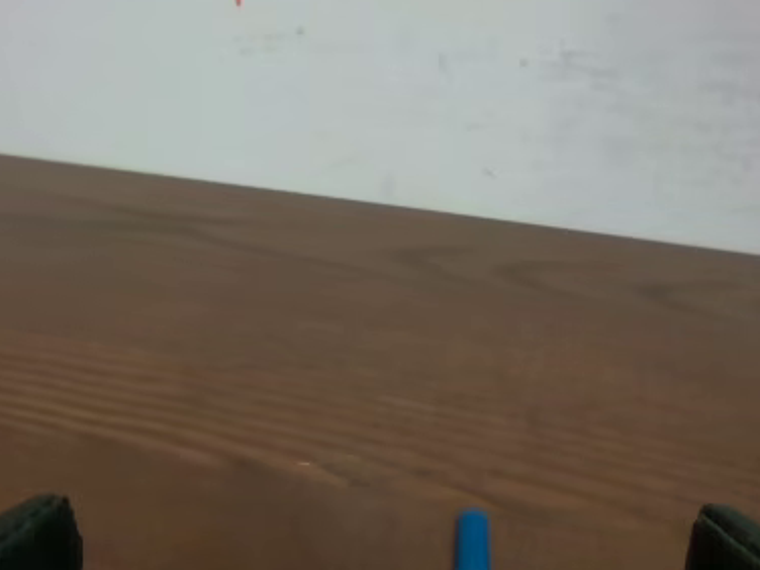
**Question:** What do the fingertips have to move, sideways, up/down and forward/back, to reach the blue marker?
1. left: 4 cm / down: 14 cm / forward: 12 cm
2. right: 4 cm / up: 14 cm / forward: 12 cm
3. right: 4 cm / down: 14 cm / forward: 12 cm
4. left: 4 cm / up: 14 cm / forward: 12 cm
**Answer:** 3.

